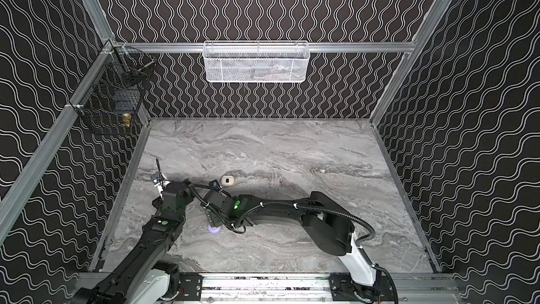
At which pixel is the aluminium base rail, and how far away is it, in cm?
(215, 288), 77.3 cm
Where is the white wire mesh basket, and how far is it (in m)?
(275, 64), 0.967 m
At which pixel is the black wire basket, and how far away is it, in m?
(109, 97), 0.952 m
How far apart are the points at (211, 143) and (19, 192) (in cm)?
69.3
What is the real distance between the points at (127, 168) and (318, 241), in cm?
92.8
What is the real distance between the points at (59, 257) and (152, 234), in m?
0.361
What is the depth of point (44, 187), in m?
0.641
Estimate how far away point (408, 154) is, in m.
1.003
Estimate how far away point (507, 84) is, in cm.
60.6
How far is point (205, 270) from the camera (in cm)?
79.7
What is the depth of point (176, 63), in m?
1.031
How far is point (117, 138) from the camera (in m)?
1.014
